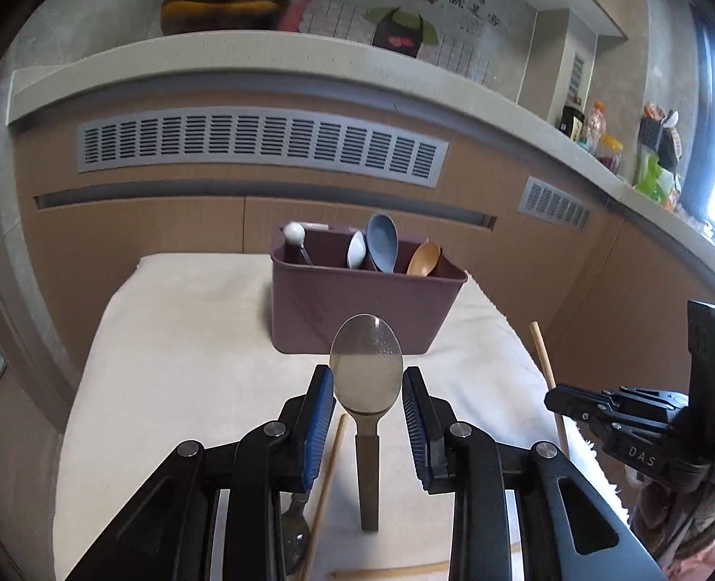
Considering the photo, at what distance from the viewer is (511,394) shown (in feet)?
0.944

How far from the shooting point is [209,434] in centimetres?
19.5

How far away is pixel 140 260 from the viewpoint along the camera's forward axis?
1.204 ft

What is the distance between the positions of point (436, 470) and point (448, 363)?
0.883 ft

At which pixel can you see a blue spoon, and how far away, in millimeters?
(383,241), 293 millimeters

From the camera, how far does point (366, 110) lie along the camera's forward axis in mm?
345

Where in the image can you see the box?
[356, 308]

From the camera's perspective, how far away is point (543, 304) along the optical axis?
0.695m

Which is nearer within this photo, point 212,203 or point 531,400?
point 531,400

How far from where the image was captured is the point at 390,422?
245mm

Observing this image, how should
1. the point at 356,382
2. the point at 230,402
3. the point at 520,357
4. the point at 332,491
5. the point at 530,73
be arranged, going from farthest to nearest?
the point at 530,73 → the point at 520,357 → the point at 230,402 → the point at 332,491 → the point at 356,382

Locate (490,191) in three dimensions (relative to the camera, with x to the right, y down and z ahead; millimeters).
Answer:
(236, -179, 462)

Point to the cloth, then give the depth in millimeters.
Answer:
(176,355), 248 millimeters

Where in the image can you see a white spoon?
(357, 251)

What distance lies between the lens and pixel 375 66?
29.0 cm

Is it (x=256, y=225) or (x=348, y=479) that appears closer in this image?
(x=348, y=479)

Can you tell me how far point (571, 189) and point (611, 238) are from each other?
234 millimetres

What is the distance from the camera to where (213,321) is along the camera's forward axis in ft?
0.982

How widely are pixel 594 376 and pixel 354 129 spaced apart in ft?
2.771

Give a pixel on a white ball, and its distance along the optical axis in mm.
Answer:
[294, 234], 270 mm

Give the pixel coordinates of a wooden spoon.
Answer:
[424, 259]

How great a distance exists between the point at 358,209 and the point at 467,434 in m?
0.399

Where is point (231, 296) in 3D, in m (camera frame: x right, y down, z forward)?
(-0.156, 0.007, 0.339)
